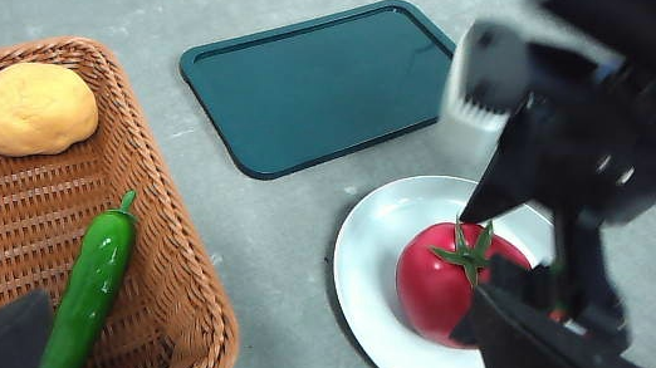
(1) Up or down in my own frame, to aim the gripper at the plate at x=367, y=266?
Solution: In the gripper's frame, pointing straight at the plate at x=367, y=266 requires the gripper to move down.
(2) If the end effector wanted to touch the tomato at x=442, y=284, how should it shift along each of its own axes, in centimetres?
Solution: In the end effector's own frame, reaching the tomato at x=442, y=284 takes a move of 10.7 cm right, 11.8 cm down and 19.4 cm forward.
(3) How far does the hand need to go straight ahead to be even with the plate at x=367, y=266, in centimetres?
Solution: The plate at x=367, y=266: 25.3 cm.
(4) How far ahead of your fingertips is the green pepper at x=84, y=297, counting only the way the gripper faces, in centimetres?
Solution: Estimated 18.4 cm.
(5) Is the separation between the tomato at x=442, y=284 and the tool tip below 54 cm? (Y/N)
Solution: Y
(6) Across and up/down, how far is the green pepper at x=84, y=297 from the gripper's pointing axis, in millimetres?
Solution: Move the gripper 106 mm left and 120 mm down.
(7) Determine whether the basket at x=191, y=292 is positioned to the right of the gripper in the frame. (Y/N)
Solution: N
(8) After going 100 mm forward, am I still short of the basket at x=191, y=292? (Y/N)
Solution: Y
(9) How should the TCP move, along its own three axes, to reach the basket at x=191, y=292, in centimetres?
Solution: The TCP reaches the basket at x=191, y=292 after a tool-frame translation of 4.2 cm left, 11.3 cm down and 17.8 cm forward.
